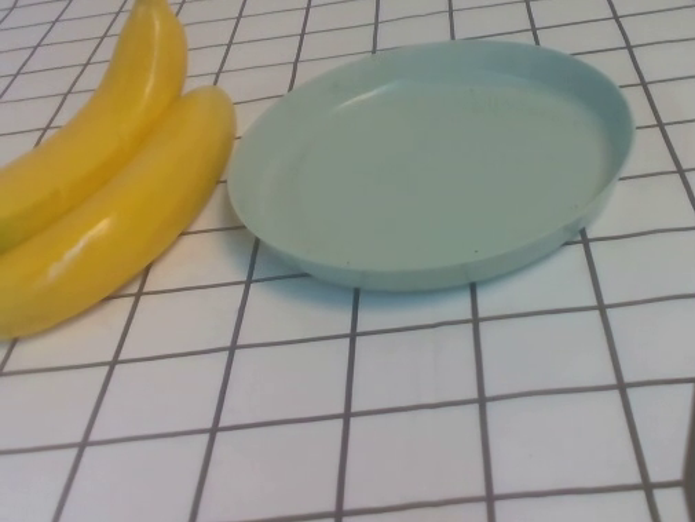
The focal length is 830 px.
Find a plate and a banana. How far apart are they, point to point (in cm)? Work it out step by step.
Plate: pixel (432, 165), depth: about 40.2 cm
Banana: pixel (57, 274), depth: about 33.6 cm
Gap in the image plane: about 15.9 cm
Depth gap = 40.2 - 33.6 = 6.6 cm
Distance = sqrt(gap in the image plane^2 + depth gap^2) = sqrt(15.9^2 + 6.6^2) = 17.2 cm
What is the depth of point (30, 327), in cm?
34.2
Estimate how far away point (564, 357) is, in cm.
30.3
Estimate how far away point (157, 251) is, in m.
0.37
